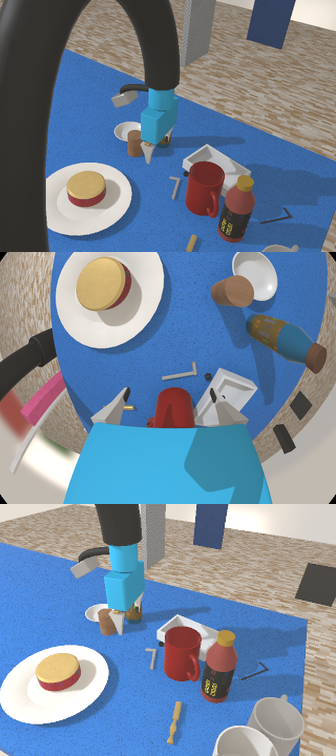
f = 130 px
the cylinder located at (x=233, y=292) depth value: 11cm
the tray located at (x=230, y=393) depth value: 26cm
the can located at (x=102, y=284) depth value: 12cm
